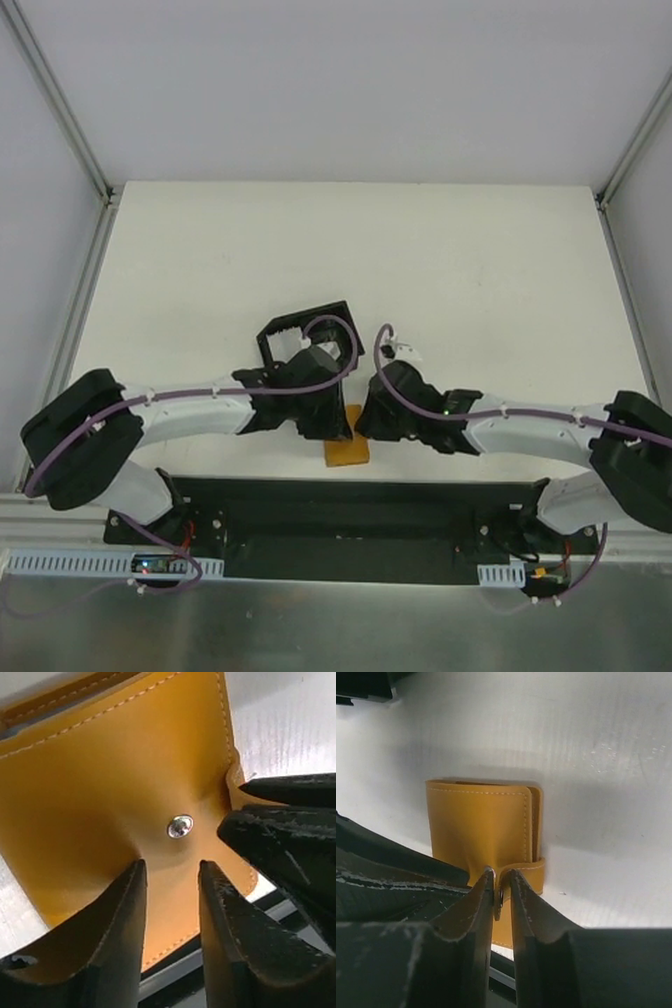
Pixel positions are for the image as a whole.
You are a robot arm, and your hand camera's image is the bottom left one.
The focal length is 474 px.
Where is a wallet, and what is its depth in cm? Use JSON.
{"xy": [89, 771], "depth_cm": 12.5}
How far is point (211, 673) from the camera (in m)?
0.132
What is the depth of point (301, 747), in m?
0.188
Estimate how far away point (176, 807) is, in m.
0.148
